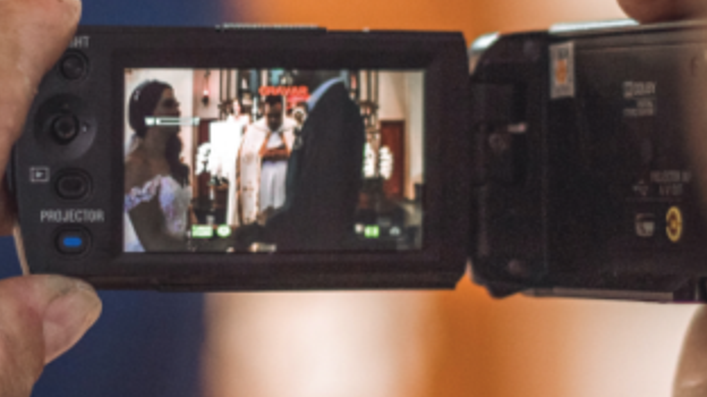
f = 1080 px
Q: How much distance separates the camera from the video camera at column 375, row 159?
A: Approx. 8.6 inches
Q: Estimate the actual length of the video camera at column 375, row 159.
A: Approx. 5.4 inches
